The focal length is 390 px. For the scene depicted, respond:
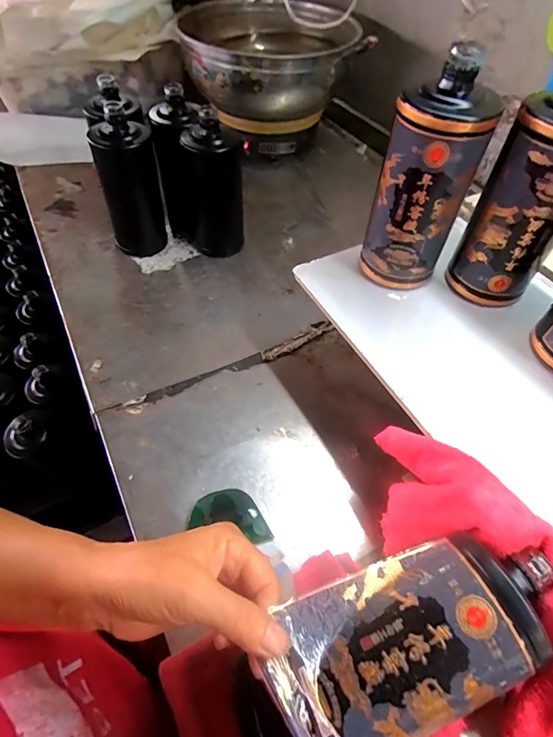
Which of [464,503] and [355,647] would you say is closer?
[355,647]

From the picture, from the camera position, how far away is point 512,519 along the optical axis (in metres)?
0.250

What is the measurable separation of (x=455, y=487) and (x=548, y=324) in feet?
0.622

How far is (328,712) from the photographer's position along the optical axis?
205mm

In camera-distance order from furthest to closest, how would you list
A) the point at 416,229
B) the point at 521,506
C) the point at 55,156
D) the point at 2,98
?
the point at 55,156, the point at 2,98, the point at 416,229, the point at 521,506

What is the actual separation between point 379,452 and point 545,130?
315 millimetres

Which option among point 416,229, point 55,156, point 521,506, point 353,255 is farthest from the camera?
point 55,156

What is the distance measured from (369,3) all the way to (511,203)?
2.279 feet

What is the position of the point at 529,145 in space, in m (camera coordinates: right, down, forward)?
(0.195, -0.172, 0.304)

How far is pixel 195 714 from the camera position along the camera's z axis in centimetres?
26.1

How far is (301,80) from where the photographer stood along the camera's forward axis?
2.211 ft

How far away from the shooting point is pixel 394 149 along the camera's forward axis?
0.328 meters

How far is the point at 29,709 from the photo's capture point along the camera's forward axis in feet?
0.738

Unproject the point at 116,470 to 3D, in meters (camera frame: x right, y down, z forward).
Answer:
(-0.166, 0.106, 0.410)

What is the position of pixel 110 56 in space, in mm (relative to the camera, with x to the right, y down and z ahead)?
(-315, -593, 750)

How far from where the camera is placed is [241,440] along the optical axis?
433 millimetres

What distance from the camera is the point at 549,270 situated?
432mm

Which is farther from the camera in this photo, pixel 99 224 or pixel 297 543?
pixel 99 224

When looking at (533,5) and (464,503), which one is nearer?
(464,503)

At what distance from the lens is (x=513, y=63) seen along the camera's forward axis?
590mm

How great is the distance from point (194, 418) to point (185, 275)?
0.247 meters

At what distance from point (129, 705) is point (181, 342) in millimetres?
370

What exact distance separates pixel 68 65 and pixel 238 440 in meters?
0.797
